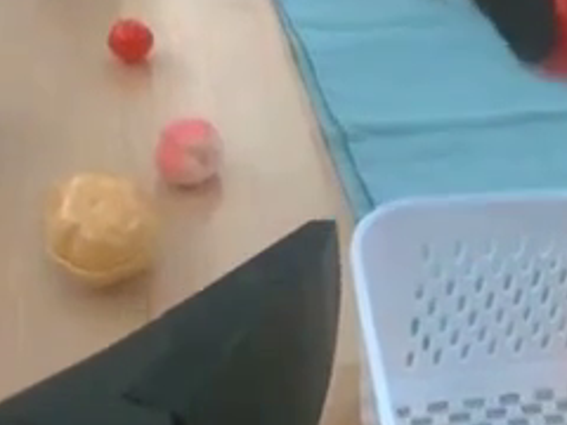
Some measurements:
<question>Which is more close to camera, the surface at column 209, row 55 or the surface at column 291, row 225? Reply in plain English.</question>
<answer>Pretty sure it's the surface at column 291, row 225.</answer>
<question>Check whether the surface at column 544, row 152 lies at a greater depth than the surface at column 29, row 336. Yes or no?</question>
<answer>yes</answer>
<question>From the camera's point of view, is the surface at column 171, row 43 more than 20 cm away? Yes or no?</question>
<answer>yes</answer>
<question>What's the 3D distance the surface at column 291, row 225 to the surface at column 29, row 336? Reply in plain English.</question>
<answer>Around 11.6 cm.</answer>
